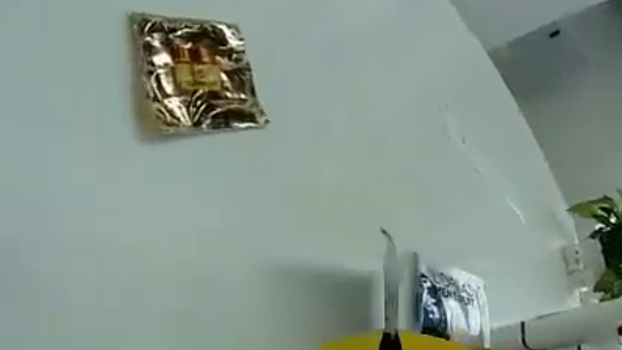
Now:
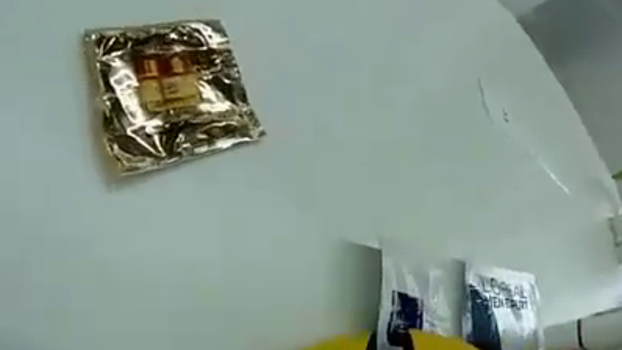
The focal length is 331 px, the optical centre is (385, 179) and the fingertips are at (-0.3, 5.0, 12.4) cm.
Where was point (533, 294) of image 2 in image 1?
[480, 295]
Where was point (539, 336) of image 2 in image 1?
[485, 334]
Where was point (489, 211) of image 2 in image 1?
[444, 219]
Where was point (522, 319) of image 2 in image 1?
[469, 315]
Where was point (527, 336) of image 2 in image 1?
[474, 333]
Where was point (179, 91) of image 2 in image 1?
[206, 77]
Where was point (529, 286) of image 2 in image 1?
[476, 287]
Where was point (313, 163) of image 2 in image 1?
[303, 153]
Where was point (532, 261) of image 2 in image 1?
[485, 270]
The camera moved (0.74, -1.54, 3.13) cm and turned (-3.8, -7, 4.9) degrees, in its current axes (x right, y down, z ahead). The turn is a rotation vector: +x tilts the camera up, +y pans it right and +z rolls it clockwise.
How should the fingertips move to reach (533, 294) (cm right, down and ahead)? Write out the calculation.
Match in image 1: (480, 295)
Lens distortion: too large to triangulate
Depth ~ 23.6 cm
Right of the camera ~ 12.0 cm
Down from the camera ~ 9.2 cm
Offset = (right, down, depth) - fingertips = (12.0, 9.2, 23.6) - (-0.3, 5.0, 12.4) = (12.3, 4.2, 11.2) cm
Between the fingers? no
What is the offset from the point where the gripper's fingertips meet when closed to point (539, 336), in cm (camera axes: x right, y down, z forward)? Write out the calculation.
Match in image 1: (485, 334)
Lens distortion: too large to triangulate
Depth ~ 21.8 cm
Right of the camera ~ 12.2 cm
Down from the camera ~ 12.3 cm
Offset = (right, down, depth) - fingertips = (12.2, 12.3, 21.8) - (-0.3, 5.0, 12.4) = (12.5, 7.3, 9.4) cm
Between the fingers? no
